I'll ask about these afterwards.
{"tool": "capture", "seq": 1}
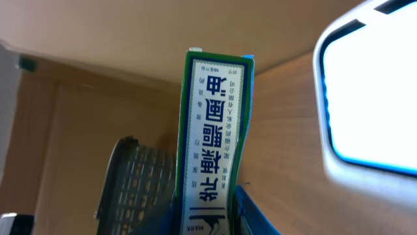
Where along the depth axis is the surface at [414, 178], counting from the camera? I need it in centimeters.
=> Approximately 9.6 cm
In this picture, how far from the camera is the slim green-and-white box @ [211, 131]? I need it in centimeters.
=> Approximately 7.9 cm
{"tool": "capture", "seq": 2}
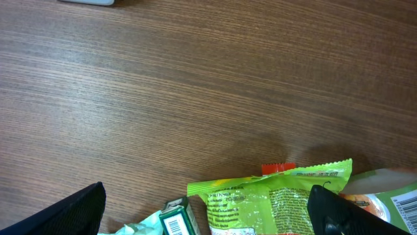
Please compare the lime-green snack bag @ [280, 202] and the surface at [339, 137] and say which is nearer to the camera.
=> The lime-green snack bag @ [280, 202]
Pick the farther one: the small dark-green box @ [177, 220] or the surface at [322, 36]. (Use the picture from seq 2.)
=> The surface at [322, 36]
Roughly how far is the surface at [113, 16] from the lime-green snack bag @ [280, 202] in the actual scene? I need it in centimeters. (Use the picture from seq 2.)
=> Approximately 26.4 cm
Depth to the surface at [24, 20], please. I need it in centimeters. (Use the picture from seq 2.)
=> Approximately 24.6 cm
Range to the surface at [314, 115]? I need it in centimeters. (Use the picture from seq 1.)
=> Approximately 26.8 cm
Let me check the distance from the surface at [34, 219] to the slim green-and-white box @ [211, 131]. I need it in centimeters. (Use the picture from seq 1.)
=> Approximately 46.1 cm
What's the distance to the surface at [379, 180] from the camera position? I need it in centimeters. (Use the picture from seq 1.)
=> Approximately 11.1 cm
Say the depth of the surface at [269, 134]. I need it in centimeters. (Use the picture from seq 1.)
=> Approximately 37.0 cm
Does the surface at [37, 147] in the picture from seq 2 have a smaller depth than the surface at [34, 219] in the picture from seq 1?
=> Yes
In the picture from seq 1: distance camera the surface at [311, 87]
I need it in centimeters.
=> Approximately 28.7 cm
